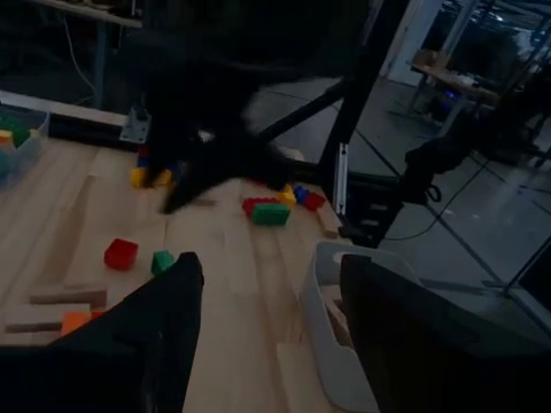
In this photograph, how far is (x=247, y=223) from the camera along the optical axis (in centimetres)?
63.1

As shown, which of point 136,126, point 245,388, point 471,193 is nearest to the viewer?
point 245,388

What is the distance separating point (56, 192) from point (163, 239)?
18.7cm

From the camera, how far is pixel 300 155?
95.8 cm

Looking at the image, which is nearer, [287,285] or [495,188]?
[287,285]

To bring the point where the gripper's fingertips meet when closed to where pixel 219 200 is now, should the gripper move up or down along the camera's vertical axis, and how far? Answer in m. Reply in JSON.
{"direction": "up", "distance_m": 0.031}

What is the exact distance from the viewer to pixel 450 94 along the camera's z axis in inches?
205.07

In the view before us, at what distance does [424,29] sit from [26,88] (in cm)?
505.1

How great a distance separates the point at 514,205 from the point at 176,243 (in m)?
4.261

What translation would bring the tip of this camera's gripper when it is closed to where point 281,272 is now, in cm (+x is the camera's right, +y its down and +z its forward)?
(0.8, 7.7, 44.1)

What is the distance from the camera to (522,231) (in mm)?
3452

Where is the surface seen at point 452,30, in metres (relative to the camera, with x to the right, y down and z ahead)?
(2.406, -2.409, 5.293)

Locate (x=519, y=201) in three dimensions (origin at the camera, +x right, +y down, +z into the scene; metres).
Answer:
(2.517, -0.052, 4.068)

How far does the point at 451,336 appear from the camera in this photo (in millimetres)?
63

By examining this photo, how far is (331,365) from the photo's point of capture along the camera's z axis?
0.393 meters

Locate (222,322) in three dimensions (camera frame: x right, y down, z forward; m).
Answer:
(-0.064, 0.139, 0.438)

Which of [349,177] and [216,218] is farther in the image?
[349,177]

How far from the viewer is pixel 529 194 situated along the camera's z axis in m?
4.286

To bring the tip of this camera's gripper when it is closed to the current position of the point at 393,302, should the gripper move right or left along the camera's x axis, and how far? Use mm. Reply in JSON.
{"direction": "right", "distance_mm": 24}

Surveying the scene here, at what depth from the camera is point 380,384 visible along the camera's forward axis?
0.085m

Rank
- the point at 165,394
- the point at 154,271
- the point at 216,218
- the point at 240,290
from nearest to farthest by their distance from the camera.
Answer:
1. the point at 165,394
2. the point at 154,271
3. the point at 240,290
4. the point at 216,218

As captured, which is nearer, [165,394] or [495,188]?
[165,394]

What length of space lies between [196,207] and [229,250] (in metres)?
0.114

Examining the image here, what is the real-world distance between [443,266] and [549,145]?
2.647 metres

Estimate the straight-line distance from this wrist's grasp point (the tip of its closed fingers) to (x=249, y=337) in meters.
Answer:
0.350

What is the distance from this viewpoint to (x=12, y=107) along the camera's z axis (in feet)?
2.146

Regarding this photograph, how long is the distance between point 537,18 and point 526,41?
0.273 m
